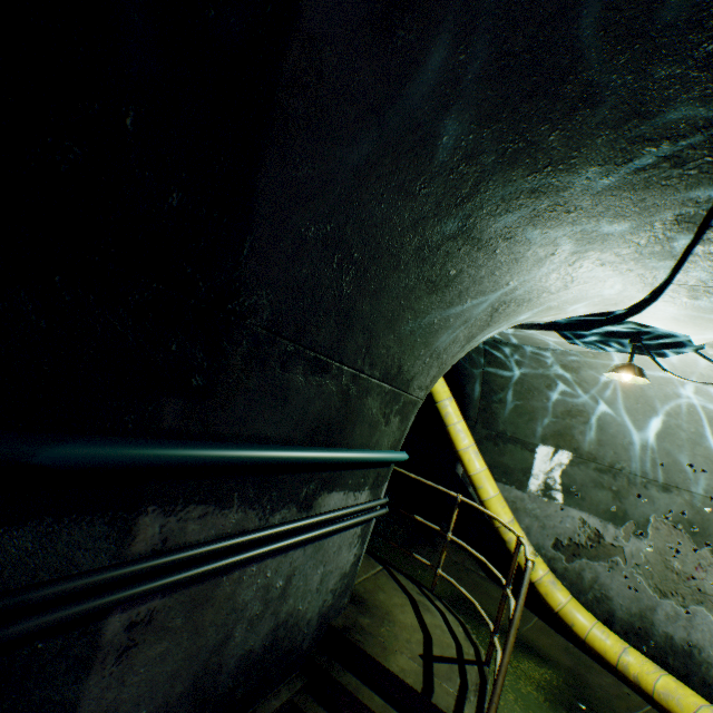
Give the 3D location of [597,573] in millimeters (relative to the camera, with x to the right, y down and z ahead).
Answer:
(4028, 3618, 5953)

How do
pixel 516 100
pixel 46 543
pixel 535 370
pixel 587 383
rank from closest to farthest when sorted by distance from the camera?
1. pixel 46 543
2. pixel 516 100
3. pixel 587 383
4. pixel 535 370

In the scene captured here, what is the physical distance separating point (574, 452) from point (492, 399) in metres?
1.71

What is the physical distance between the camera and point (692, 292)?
9.74ft

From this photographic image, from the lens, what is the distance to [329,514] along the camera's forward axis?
2.68 metres

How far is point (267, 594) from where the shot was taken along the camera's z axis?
2.40 m

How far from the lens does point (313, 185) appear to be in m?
1.43

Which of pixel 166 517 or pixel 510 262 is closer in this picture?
pixel 166 517

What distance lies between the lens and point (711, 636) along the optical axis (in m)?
4.59

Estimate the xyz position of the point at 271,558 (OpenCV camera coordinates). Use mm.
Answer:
(-559, 1326, 2338)

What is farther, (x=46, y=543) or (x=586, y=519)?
(x=586, y=519)

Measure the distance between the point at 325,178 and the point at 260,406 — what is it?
44.9 inches

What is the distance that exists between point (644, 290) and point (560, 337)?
175 cm

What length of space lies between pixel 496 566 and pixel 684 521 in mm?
3235

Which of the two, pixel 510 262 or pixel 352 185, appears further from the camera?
pixel 510 262

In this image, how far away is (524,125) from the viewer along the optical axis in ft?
5.31

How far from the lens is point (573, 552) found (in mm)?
6301

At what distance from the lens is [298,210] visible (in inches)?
57.7

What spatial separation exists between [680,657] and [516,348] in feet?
15.7

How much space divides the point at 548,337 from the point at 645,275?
7.21 ft

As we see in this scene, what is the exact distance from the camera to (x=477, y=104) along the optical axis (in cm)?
147

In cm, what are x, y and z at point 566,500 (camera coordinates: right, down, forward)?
(387, 266, 658)

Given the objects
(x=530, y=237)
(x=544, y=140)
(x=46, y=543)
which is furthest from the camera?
(x=530, y=237)
